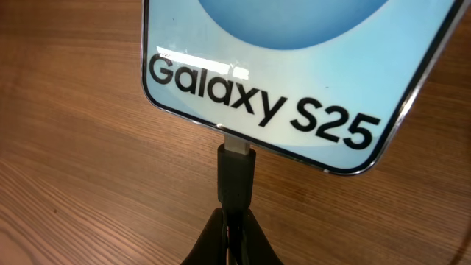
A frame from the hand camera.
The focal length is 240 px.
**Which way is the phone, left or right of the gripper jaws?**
Compared with the jaws, the phone is off to the right.

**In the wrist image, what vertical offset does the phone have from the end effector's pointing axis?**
Measured in the wrist cam image, the phone's vertical distance from the end effector's aim line is 5.9 centimeters up.

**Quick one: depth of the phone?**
The distance between the lens and the phone is 5.8 centimeters.

